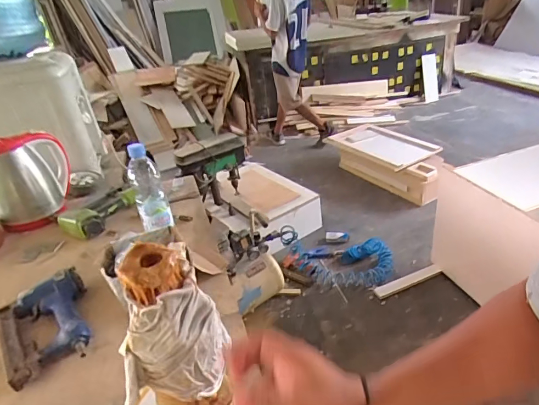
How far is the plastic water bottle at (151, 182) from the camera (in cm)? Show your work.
Edges: (132, 143), (160, 228)
Physical span ≈ 19.9 cm
Apparent span = √((160 − 132)² + (228 − 143)²) = 89 px
Focal length ≈ 400 px
Depth = focal length × physical span ÷ apparent span = 400 × 19.9 ÷ 89 = 89.4 cm
